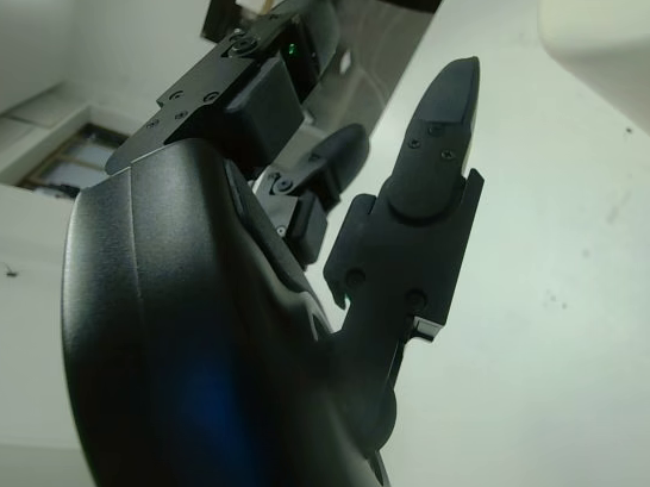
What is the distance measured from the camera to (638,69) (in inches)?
4.22

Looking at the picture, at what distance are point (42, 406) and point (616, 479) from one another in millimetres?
1924

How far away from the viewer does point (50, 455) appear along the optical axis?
1366 mm

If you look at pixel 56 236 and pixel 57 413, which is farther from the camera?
pixel 56 236

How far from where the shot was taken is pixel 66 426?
1.462 m

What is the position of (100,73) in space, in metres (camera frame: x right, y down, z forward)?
(-1.978, -1.503, 3.131)

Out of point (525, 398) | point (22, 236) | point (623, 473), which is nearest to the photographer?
point (623, 473)

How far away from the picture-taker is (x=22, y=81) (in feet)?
8.846

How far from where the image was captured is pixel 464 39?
0.415 metres

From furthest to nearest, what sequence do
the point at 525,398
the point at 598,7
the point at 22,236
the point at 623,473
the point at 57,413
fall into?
the point at 22,236 > the point at 57,413 > the point at 525,398 > the point at 623,473 > the point at 598,7

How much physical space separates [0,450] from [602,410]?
6.139ft

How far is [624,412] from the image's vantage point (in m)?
0.199

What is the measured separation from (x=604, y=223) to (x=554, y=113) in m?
0.107

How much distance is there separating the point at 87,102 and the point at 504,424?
3.991 m

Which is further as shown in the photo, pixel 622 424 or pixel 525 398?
pixel 525 398

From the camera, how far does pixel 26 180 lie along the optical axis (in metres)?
2.607

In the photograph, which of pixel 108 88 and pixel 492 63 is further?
pixel 108 88

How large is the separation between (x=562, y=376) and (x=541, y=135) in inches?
7.56

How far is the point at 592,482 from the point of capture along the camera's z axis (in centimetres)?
20.4

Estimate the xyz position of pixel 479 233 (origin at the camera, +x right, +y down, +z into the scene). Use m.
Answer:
(0.144, -0.009, 0.325)

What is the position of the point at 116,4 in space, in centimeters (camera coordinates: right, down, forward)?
(-167.8, -192.2, 281.6)

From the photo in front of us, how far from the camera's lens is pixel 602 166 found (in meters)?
0.242

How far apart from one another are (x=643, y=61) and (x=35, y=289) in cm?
239.1
